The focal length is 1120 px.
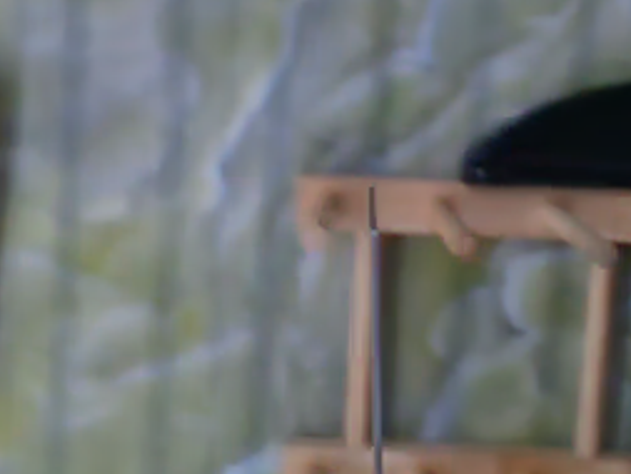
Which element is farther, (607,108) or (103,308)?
(103,308)

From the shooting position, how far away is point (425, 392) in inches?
18.22

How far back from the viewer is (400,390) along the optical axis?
1.519 ft

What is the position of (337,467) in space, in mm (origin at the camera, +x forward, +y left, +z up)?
(455, -9, -93)

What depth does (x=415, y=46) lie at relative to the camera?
17.35 inches

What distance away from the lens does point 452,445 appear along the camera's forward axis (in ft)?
1.523

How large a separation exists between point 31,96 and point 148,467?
0.516ft

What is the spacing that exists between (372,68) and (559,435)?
170 mm

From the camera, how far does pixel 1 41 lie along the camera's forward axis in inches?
17.52

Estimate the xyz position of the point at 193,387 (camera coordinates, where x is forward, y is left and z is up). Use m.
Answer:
(0.466, 0.050, -0.062)

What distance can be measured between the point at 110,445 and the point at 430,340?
0.452 ft

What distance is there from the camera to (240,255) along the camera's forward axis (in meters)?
0.456

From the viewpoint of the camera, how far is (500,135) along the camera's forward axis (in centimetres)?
43.1

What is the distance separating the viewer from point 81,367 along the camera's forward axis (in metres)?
0.465

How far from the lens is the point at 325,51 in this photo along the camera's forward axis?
442 mm

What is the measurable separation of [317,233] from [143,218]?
0.229ft

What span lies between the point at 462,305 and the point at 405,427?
2.23 inches

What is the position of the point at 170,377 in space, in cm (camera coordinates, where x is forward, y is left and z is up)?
(46.5, 5.9, -5.7)

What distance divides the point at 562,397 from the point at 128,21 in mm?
231
